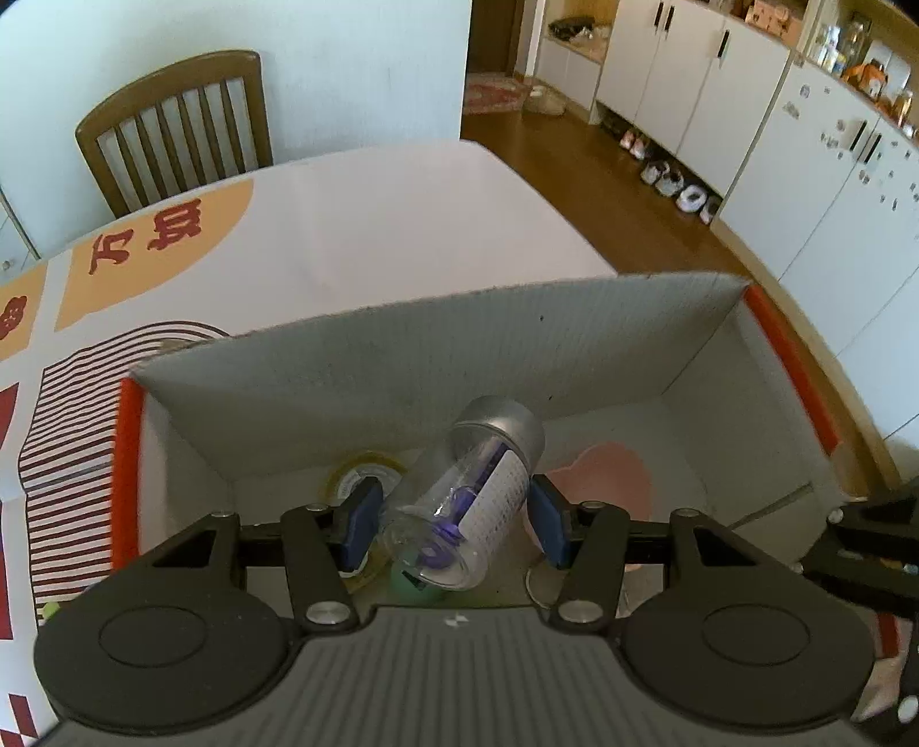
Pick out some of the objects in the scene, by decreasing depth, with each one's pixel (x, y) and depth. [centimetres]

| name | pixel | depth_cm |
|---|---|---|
| red rug | [484, 93] | 213.7 |
| white cabinet | [576, 76] | 198.4 |
| shoe | [640, 150] | 185.5 |
| shoe | [654, 170] | 174.4 |
| shoe | [672, 183] | 168.2 |
| shoe | [692, 198] | 164.5 |
| shoe | [708, 211] | 161.5 |
| white cabinet | [634, 39] | 148.0 |
| white cabinet | [742, 80] | 110.5 |
| white cardboard box | [679, 370] | 23.7 |
| pink plastic object | [608, 472] | 20.9 |

